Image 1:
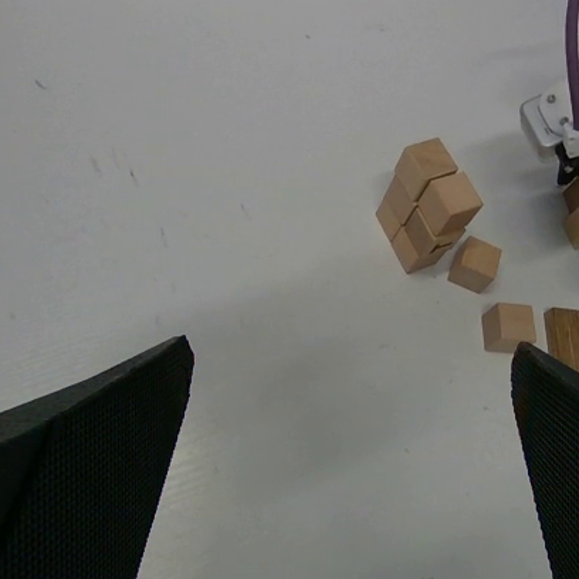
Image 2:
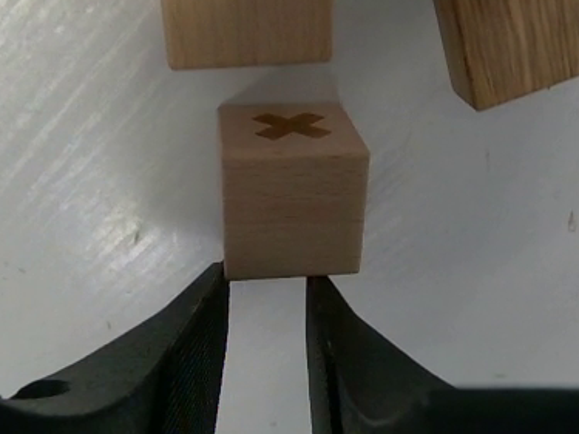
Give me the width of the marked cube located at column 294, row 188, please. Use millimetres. Around 30mm, I'd say.
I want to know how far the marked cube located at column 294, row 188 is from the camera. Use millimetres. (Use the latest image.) Looks like 123mm.
